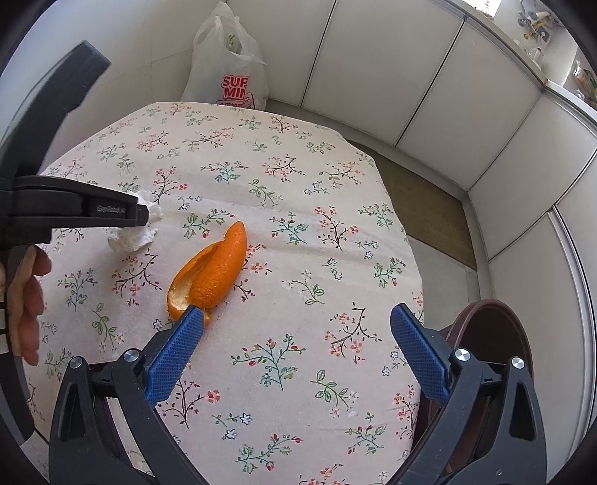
viewer distance to pixel (310, 421) (centimetres) ... 14.2
measured depth of pixel (388, 337) (centimetres) ... 19.8
pixel (362, 219) z-depth (centimetres) ... 27.2
pixel (451, 272) camera range (centimetres) ... 63.5
true distance pixel (388, 337) to pixel (290, 265) (centimetres) ... 11.9
direct distance pixel (310, 421)–pixel (362, 219) (centimetres) ... 22.4
depth at pixel (448, 163) (centimetres) ... 76.6
range to pixel (266, 118) (centimetres) ... 35.5
